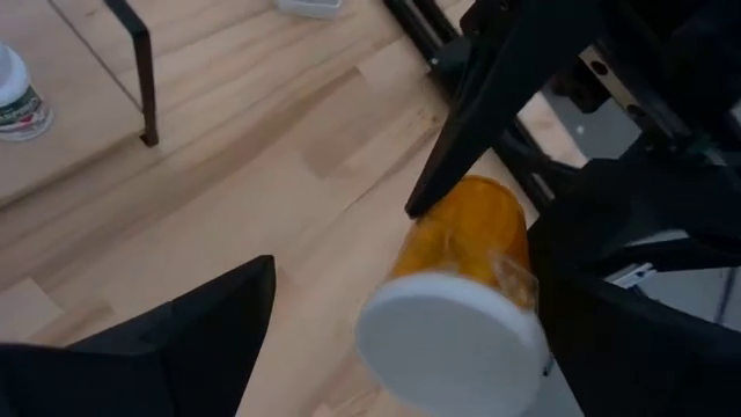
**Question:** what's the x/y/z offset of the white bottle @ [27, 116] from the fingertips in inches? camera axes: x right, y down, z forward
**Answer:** (-10.4, -3.5, 6.4)

